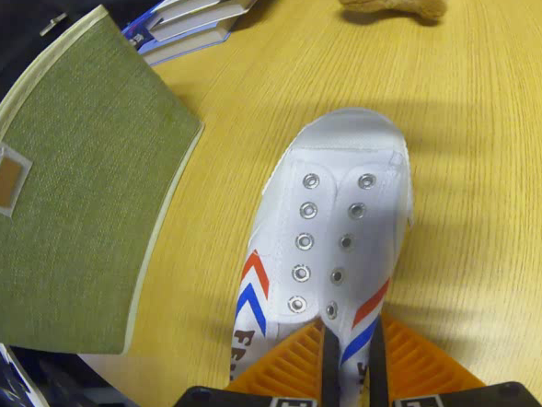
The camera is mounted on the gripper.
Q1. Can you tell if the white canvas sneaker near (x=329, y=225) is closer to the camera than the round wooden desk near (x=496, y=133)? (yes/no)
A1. Yes.

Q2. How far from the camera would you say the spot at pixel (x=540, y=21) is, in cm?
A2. Looks like 18.7 cm.

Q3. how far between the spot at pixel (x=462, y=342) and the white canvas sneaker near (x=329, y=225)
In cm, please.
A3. About 11.4 cm, straight-line.

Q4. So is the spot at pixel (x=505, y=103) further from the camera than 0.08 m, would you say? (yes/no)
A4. Yes.

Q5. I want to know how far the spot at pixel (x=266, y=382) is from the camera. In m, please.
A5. 0.091 m.

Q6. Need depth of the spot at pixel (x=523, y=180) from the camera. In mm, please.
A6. About 150 mm from the camera.

